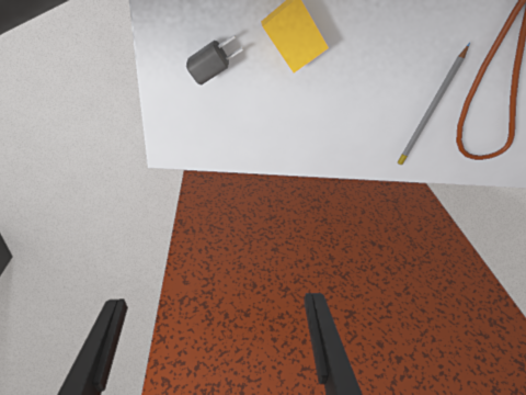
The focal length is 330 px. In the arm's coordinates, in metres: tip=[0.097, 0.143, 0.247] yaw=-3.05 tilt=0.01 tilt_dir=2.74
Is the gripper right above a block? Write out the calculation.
Block: at (294, 34)
Going straight down, the gripper lands at: (225, 52)
Offset right in the image ≈ 0.063 m
Offset up in the image ≈ 0.019 m
Image right, in the arm's axes = (cos(yaw), sin(yaw)) = (cos(-3.05), sin(-3.05)) = (-0.996, -0.091)
Image up, in the arm's axes = (-sin(yaw), cos(yaw)) = (0.091, -0.996)
Move = offset right * image right + offset up * image up = 0.063 * (-0.996, -0.091) + 0.019 * (0.091, -0.996) = (-0.061, -0.025) m
New position = tip + move = (0.097, 0.143) + (-0.061, -0.025) = (0.036, 0.118) m
Length of the move = sqrt((-0.061)^2 + (-0.025)^2) = 0.066 m
Lined up (within 0.02 m)? 0.066 >= 0.02, so no
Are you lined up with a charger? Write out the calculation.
Charger: at (209, 61)
Going straight down, the gripper lands at: (225, 52)
Offset right in the image ≈ -0.014 m
Offset up in the image ≈ -0.001 m
Image right, in the arm's axes = (cos(yaw), sin(yaw)) = (cos(-3.05), sin(-3.05)) = (-0.996, -0.091)
Image up, in the arm's axes = (-sin(yaw), cos(yaw)) = (0.091, -0.996)
Move = offset right * image right + offset up * image up = -0.014 * (-0.996, -0.091) + (-0.001) * (0.091, -0.996) = (0.014, 0.002) m
New position = tip + move = (0.097, 0.143) + (0.014, 0.002) = (0.111, 0.145) m
Length of the move = sqrt(0.014^2 + 0.002^2) = 0.014 m
Lined up (within 0.02 m)? 0.014 < 0.02, so yes
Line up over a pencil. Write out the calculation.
Pencil: at (433, 104)
Going straight down, the gripper lands at: (225, 52)
Offset right in the image ≈ 0.222 m
Offset up in the image ≈ -0.058 m
Image right, in the arm's axes = (cos(yaw), sin(yaw)) = (cos(-3.05), sin(-3.05)) = (-0.996, -0.091)
Image up, in the arm's axes = (-sin(yaw), cos(yaw)) = (0.091, -0.996)
Move = offset right * image right + offset up * image up = 0.222 * (-0.996, -0.091) + (-0.058) * (0.091, -0.996) = (-0.226, 0.038) m
New position = tip + move = (0.097, 0.143) + (-0.226, 0.038) = (-0.129, 0.181) m
Length of the move = sqrt((-0.226)^2 + 0.038^2) = 0.229 m
Lined up already (within 0.02 m)? 0.229 >= 0.02, so no
